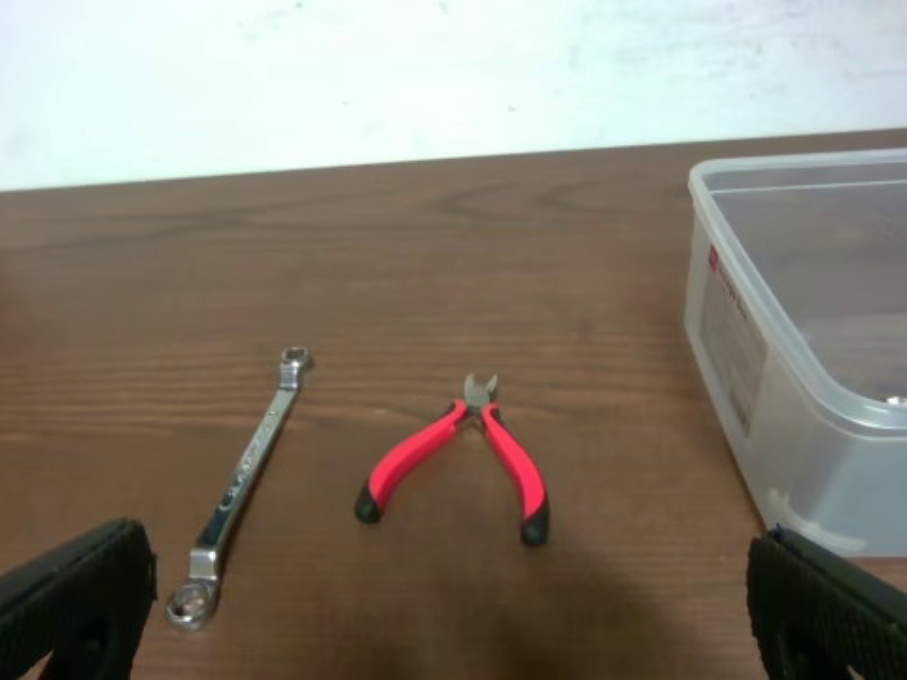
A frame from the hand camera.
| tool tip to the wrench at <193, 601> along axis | 110 millimetres |
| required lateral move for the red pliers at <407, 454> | Left |
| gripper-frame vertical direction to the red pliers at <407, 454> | Down |
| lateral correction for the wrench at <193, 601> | Left |
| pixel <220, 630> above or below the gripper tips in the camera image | Below |
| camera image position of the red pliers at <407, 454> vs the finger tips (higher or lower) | Higher |
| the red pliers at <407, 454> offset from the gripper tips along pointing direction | 172 millimetres |
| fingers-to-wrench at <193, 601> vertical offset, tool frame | 137 millimetres down |
